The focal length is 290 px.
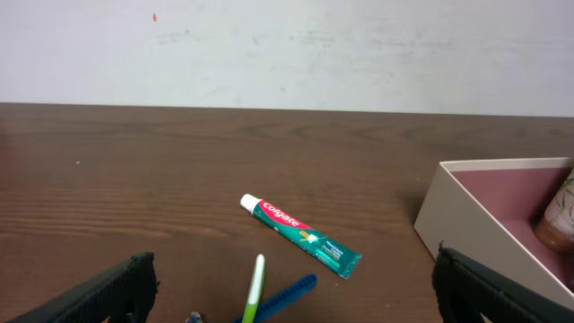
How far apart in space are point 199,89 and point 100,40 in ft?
0.611

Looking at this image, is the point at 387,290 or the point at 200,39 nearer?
the point at 387,290

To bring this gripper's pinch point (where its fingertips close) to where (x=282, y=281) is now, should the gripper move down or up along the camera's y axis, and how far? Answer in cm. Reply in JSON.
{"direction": "down", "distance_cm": 7.7}

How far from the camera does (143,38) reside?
0.518m

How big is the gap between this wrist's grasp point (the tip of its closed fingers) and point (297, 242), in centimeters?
21.1

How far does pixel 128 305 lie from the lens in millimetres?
84

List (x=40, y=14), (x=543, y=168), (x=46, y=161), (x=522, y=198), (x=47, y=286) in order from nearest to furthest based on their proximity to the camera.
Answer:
(x=47, y=286) < (x=543, y=168) < (x=522, y=198) < (x=46, y=161) < (x=40, y=14)

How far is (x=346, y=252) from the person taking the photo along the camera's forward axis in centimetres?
28.7

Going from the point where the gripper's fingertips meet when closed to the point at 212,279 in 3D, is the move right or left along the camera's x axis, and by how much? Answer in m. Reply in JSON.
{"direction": "left", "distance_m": 0.070}

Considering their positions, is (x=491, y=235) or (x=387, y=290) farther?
(x=387, y=290)

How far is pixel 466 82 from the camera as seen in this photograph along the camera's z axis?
596 mm

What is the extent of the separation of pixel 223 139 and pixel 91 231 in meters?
0.236

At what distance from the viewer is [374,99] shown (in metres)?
0.606

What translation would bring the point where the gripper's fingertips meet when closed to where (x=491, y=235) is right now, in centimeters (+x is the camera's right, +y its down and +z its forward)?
(15.5, 2.2, 12.3)

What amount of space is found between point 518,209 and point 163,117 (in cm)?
57.0

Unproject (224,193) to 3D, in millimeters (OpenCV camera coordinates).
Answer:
(-83, 40, 375)

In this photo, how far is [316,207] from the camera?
0.360m

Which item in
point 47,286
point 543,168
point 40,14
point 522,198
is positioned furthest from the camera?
point 40,14

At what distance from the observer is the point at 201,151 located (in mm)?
457

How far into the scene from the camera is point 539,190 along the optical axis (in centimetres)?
32.6

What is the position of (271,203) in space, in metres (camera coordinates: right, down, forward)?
(-0.022, 0.051, 0.362)

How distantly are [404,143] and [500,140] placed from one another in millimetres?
196

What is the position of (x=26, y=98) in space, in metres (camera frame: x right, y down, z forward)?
(-0.518, -0.126, 0.569)

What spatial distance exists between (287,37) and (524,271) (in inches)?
18.91

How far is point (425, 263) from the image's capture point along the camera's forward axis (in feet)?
0.970

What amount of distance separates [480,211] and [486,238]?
0.068 feet
